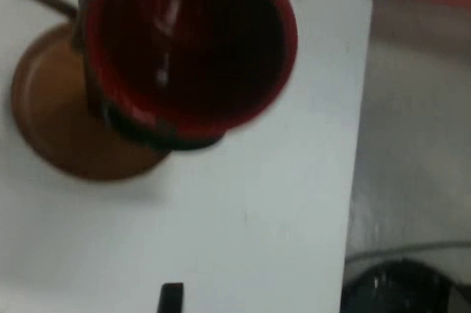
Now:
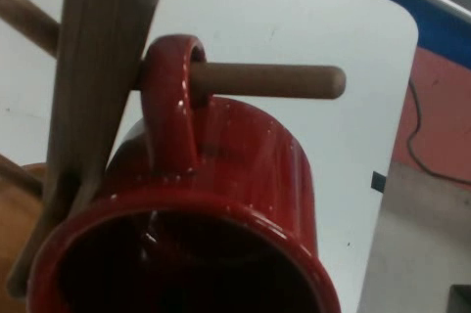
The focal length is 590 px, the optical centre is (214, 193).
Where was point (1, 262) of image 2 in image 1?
[61, 104]
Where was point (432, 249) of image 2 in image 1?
[452, 75]
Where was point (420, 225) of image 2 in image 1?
[438, 53]
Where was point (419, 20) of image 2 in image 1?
out of view
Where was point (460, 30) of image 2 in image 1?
out of view
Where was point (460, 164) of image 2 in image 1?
out of view
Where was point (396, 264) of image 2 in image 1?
[418, 95]
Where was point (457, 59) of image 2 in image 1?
out of view
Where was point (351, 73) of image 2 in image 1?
out of view
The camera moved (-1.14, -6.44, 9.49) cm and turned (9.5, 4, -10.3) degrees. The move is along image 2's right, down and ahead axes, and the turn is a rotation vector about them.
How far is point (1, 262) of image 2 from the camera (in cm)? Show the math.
Match in image 1: (61, 104)
Lens distortion: small
Without the rotation = (61, 104) rotated by (-9.5, -4, 10.3) degrees = (29, 172)
Shift in y = 172 - 262 = -90 px
Pixels from centre = 172 - 193 = -21 px
Depth = (focal length * move down - pixels from centre * move ahead) / shift = (590 * (-6.44) - (-21) * 9.49) / (-90) = (-3799.6 - (-199.29)) / (-90) = -3600.31 / (-90) = 40.0 cm
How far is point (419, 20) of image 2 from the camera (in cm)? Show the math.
Match in image 1: out of view, so can't triangulate
Depth ~ 88.7 cm
